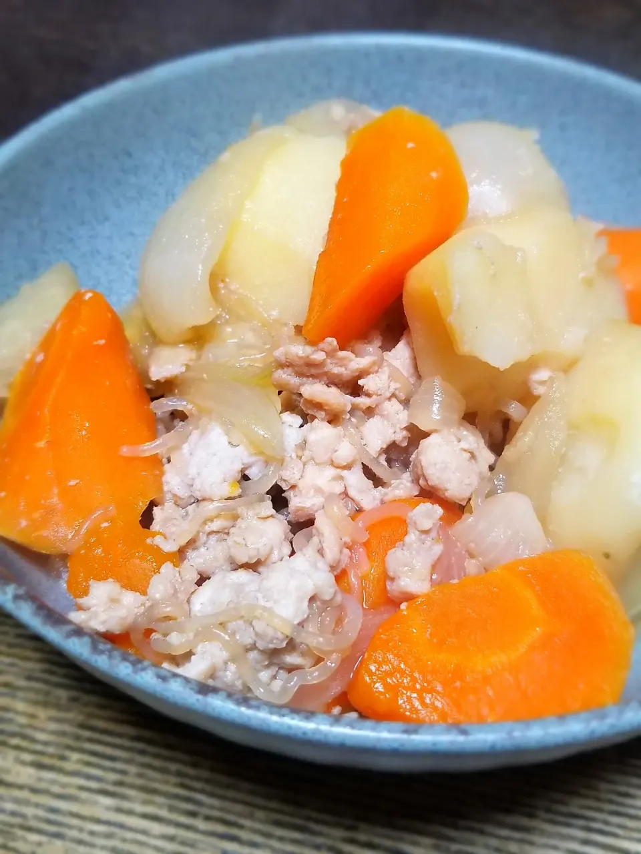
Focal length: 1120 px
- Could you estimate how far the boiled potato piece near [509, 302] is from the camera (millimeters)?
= 202
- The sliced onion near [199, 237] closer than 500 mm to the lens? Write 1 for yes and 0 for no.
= 1
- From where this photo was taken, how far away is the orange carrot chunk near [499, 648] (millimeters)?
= 179
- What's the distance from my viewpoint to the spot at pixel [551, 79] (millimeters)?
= 271
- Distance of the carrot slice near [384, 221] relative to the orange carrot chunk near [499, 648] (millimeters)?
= 81
